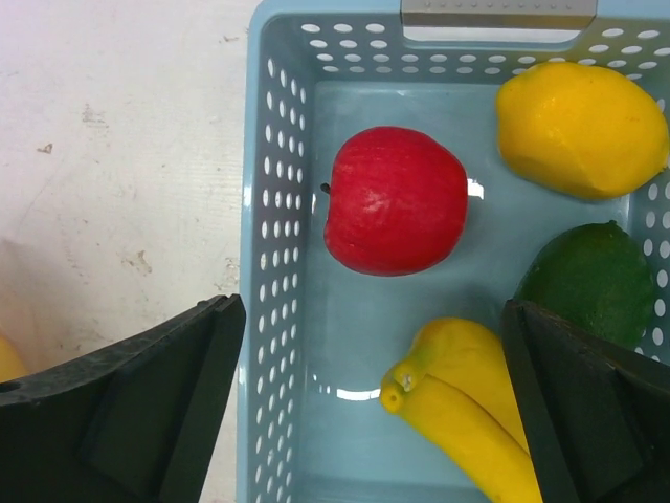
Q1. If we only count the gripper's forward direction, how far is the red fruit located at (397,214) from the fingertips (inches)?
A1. around 2.5 inches

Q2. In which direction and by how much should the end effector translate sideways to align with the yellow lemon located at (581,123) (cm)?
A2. 9.3 centimeters right

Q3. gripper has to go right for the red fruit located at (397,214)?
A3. yes

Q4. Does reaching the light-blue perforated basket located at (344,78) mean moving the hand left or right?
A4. left

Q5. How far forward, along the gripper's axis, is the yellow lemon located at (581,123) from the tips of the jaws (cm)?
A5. around 9.1 centimeters

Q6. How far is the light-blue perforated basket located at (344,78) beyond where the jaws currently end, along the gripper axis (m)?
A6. around 0.164 meters

